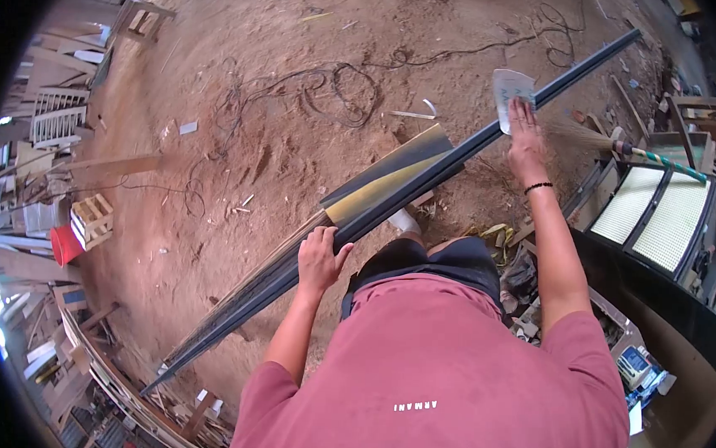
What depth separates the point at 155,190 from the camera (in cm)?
146.6

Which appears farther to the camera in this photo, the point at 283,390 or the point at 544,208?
the point at 544,208

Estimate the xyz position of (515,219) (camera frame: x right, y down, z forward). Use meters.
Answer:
(0.903, -0.033, 1.274)

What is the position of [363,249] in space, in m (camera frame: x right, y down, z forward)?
(0.033, 0.144, 1.447)

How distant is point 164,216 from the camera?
1517 millimetres

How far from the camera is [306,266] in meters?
0.565

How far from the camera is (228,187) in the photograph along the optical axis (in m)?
1.414

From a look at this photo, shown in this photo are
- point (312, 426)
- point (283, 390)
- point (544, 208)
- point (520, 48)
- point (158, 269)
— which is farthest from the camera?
point (158, 269)

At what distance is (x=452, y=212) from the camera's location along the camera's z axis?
1346 millimetres

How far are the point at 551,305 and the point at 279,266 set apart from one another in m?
0.668

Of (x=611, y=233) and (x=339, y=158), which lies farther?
(x=339, y=158)

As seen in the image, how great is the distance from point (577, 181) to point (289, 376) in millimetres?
1776

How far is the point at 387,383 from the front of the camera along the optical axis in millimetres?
214

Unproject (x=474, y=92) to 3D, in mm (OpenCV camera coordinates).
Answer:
(615, -721, 1152)

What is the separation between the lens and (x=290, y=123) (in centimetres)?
127.9

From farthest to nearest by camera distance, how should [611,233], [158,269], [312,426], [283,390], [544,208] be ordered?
1. [158,269]
2. [611,233]
3. [544,208]
4. [283,390]
5. [312,426]

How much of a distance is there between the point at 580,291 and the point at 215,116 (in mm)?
1760

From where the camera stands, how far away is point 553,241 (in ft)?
1.196

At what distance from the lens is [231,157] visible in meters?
1.359

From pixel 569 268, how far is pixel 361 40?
136.9cm

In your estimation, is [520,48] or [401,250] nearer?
[401,250]

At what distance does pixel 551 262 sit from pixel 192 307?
7.368ft

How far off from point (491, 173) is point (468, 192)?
17.3 cm
